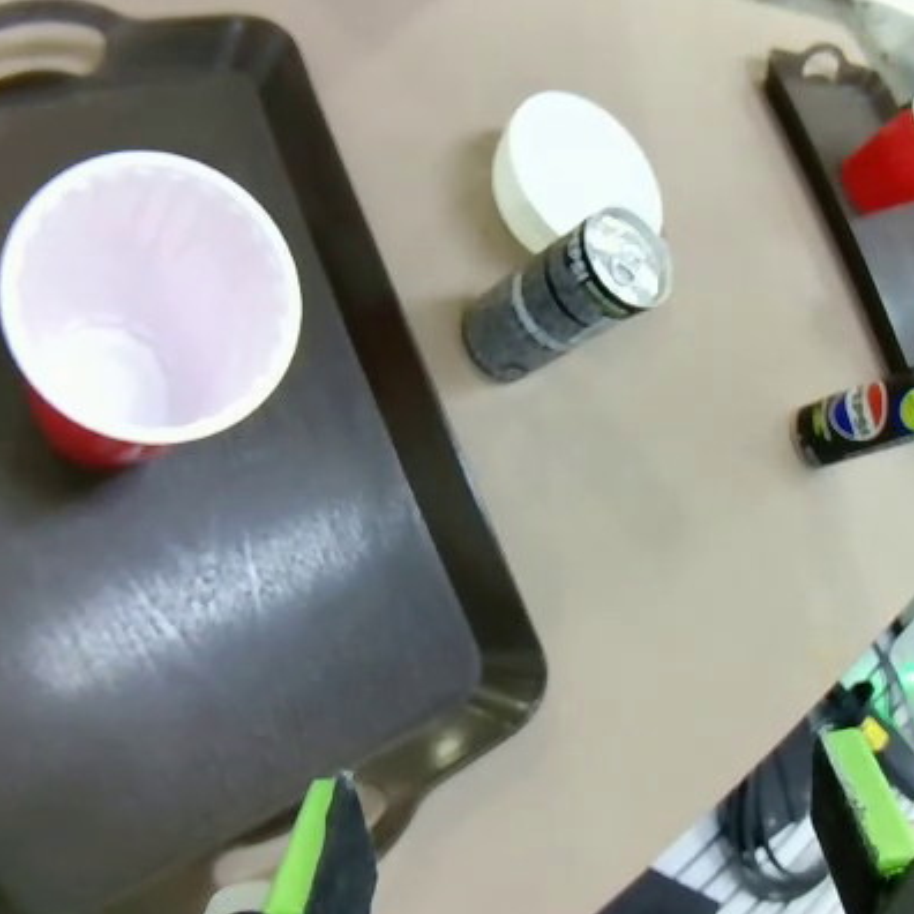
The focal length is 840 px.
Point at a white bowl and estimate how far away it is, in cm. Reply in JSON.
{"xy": [564, 165], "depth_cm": 45.9}
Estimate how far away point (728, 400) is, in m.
0.575
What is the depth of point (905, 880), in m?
0.083
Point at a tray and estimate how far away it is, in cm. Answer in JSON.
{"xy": [114, 670], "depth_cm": 29.5}
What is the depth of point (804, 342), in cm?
66.2
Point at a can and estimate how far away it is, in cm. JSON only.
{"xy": [605, 273], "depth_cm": 36.3}
